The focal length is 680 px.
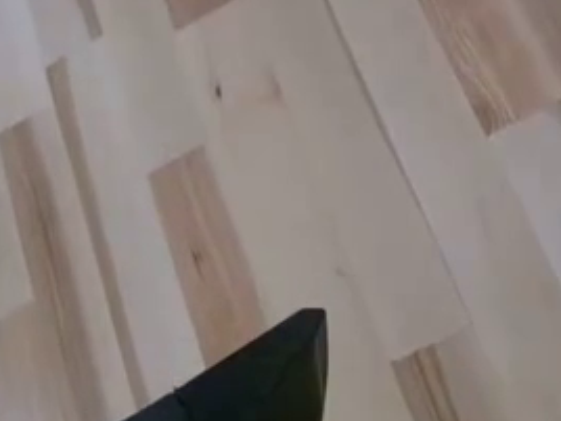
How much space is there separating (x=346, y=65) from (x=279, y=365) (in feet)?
0.984

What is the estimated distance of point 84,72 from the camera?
44.4 cm

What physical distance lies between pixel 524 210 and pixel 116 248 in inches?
8.82

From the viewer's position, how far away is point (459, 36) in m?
0.341

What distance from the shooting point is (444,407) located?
11.86 inches

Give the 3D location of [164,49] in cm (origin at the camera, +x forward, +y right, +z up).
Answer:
(42.2, -6.5, 9.4)

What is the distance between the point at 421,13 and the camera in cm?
35.4

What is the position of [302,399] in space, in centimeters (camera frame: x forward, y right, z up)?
(9.0, 0.3, -2.5)

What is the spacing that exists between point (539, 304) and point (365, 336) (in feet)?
0.276

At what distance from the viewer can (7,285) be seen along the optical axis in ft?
1.400

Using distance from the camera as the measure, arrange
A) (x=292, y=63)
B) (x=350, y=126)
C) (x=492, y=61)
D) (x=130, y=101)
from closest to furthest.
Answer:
(x=492, y=61) < (x=350, y=126) < (x=292, y=63) < (x=130, y=101)

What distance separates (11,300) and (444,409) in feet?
0.846

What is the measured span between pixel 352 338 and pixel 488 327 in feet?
0.218

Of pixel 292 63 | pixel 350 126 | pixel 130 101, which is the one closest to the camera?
pixel 350 126

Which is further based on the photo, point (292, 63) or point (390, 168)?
point (292, 63)

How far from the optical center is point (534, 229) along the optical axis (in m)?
0.301

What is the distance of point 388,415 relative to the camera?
31.2 cm

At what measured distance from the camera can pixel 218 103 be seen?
39.6cm

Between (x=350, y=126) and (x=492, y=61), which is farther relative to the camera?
(x=350, y=126)

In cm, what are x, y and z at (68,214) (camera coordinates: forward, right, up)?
(42.1, -11.8, -0.3)

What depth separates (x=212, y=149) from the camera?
1.278 feet

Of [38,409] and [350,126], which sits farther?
[38,409]

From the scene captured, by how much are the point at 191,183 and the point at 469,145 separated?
6.09 inches
